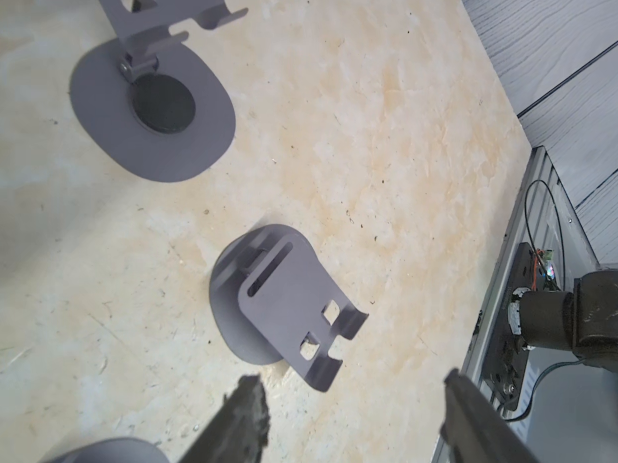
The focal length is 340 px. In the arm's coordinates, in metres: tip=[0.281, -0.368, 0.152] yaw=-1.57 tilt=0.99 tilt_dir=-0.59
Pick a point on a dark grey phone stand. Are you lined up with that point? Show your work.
Dark grey phone stand: at (273, 291)
Going straight down, the gripper lands at: (195, 344)
Offset right in the image ≈ 0.038 m
Offset up in the image ≈ 0.029 m
Image right, in the arm's axes = (cos(yaw), sin(yaw)) = (cos(-1.57), sin(-1.57)) = (0.001, -1.000)
Image up, in the arm's axes = (-sin(yaw), cos(yaw)) = (1.000, 0.001)
Move = offset right · image right + offset up · image up = 0.038 · (0.001, -1.000) + 0.029 · (1.000, 0.001) = (0.029, -0.038) m
Goal = tip + move = (0.281, -0.368) + (0.029, -0.038) = (0.310, -0.406) m
Distance to move = √(0.029² + (-0.038)²) = 0.048 m
Lined up (within 0.02 m)? 0.048 ≥ 0.02, so no
